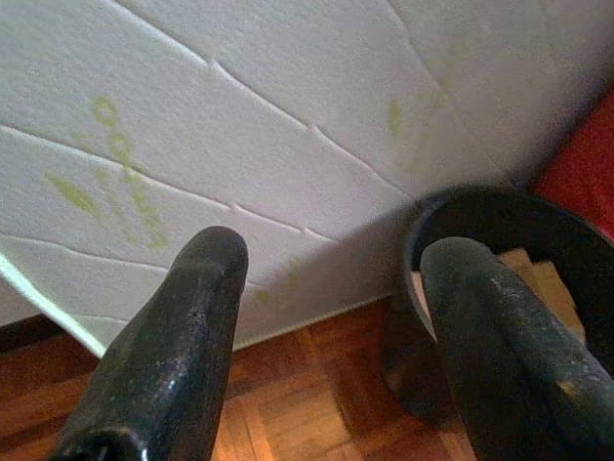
Question: camera to the spot at <194, 25> distance pls
Report lengths in cm. Just the number.
Answer: 22.8

Question: Distance from camera to the spot at <310, 133>: does it exceed 20 centimeters?
Answer: yes

Question: How far is the spot at <310, 133> to the spot at <583, 62>? Report lengths in cm. Just the number.
Answer: 29.4

Question: Less than 10 centimeters between the lens and the spot at <190, 23>?
Answer: no

